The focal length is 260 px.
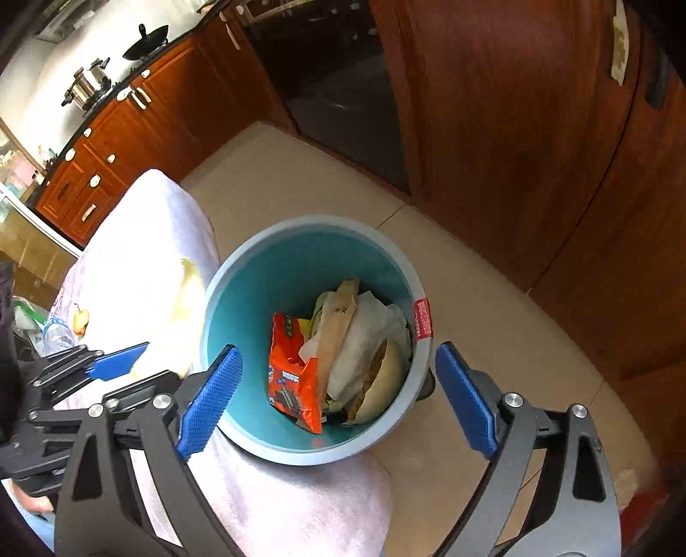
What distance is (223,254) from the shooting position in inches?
35.93

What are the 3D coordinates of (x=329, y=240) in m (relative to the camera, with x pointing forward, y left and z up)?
(0.274, 0.010, 0.038)

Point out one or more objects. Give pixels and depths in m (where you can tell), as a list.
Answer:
- tan paper sleeve (338, 324): 0.305 m
- red label (422, 318): 0.188 m
- crumpled glossy red snack wrapper (295, 377): 0.264 m
- round bun (382, 381): 0.232 m
- beige tiled floor (300, 180): 0.945 m
- steel pot (87, 85)

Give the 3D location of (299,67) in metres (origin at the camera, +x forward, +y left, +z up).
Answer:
(0.537, 0.105, 0.558)

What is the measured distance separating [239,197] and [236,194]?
1.29 inches

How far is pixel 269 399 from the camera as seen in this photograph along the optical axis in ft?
0.94

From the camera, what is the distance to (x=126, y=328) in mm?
212

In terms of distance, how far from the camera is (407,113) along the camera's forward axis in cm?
41.0

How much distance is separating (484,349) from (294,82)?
0.89 m

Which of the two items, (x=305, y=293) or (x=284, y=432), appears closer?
(x=284, y=432)

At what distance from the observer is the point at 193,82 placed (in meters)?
0.88

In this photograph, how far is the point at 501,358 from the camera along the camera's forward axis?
490 millimetres

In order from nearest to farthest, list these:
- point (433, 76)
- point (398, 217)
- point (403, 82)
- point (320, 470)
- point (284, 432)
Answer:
1. point (320, 470)
2. point (284, 432)
3. point (433, 76)
4. point (403, 82)
5. point (398, 217)

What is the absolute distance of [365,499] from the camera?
19.7cm

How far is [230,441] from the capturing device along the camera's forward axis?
182mm

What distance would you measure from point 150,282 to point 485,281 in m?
0.66

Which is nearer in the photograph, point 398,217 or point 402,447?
point 402,447

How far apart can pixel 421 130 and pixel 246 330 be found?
446 millimetres
